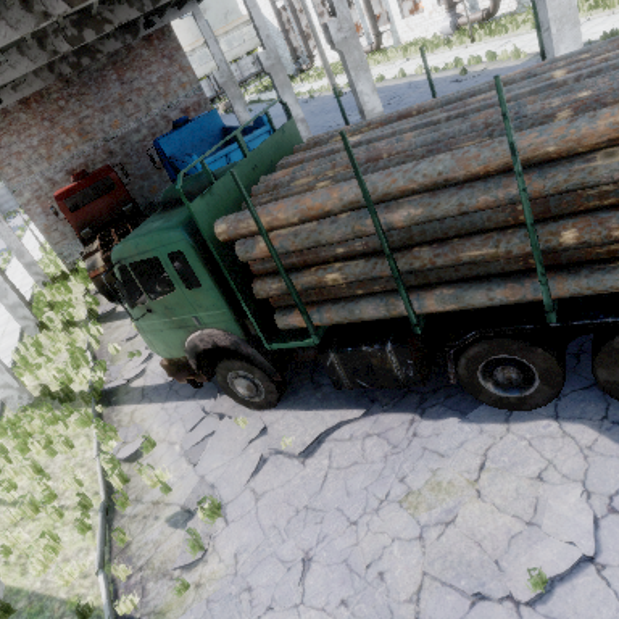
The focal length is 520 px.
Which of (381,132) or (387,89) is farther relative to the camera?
(387,89)

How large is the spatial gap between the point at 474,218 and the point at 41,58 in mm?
16962

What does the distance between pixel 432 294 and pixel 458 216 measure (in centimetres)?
98

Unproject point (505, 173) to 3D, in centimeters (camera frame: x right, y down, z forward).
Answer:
(187, -130, 512)

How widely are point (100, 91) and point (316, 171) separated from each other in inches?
868

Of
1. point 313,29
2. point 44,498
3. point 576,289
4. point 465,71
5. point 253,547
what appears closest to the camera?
point 576,289

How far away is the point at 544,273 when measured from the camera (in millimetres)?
5274

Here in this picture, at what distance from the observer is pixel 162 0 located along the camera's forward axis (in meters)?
17.7

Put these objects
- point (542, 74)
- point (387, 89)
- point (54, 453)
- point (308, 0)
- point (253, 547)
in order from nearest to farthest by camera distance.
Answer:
point (542, 74)
point (253, 547)
point (54, 453)
point (387, 89)
point (308, 0)

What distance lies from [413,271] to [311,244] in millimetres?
1247

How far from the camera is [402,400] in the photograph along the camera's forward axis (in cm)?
802

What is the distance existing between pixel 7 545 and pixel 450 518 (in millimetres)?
7706

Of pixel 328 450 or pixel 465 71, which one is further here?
pixel 465 71

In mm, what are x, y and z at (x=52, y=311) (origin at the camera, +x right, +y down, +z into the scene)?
(-10688, 117, 20888)

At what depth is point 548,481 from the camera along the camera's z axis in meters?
5.94

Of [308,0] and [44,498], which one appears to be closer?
[44,498]

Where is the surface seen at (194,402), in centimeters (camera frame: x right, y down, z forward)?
(-239, 192, 1046)

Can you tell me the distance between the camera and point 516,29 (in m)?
28.1

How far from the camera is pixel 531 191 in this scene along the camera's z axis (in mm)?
4961

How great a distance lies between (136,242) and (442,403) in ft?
17.1

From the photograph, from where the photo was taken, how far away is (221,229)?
670 centimetres

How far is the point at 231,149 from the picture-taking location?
16.8 metres

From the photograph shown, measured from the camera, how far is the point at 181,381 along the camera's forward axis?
9.57 m
